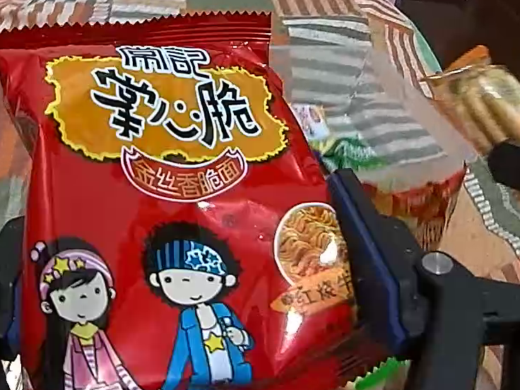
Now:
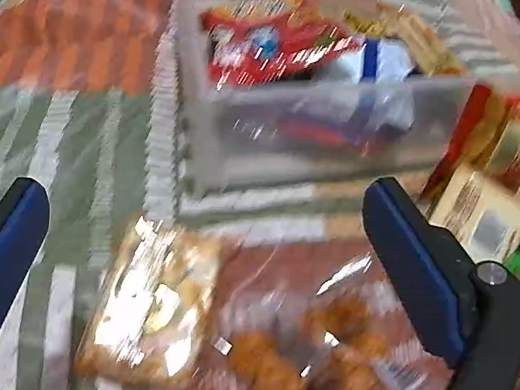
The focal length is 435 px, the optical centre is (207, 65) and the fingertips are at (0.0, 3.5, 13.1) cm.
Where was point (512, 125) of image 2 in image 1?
[403, 219]
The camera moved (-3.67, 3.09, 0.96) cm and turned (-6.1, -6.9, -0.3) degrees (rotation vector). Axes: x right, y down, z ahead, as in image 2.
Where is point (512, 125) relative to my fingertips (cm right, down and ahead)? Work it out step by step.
In image 1: (403, 219)
Lens distortion: too large to triangulate
Depth ≈ 19.5 cm
Right of the camera ≈ 16.8 cm
Down from the camera ≈ 3.3 cm
From the fingertips = (right, down, depth) - fingertips = (16.8, 3.3, 19.5) - (0.0, 3.5, 13.1) = (16.8, -0.2, 6.4) cm
Would closing now pinch that exact spot? no
